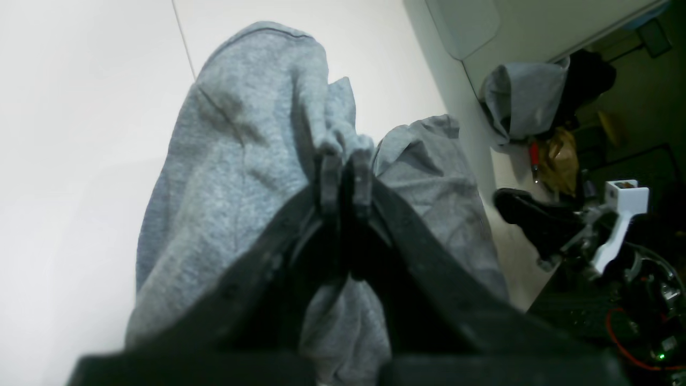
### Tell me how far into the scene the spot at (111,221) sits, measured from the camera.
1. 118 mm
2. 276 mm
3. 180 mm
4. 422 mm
3

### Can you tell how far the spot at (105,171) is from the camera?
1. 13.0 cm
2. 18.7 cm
2

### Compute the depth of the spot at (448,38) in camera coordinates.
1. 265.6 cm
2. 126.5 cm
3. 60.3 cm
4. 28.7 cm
3

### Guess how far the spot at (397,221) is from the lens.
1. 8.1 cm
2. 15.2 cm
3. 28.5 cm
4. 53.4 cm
1

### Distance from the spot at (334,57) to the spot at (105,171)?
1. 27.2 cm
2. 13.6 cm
1

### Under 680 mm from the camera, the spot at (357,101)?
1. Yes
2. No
1

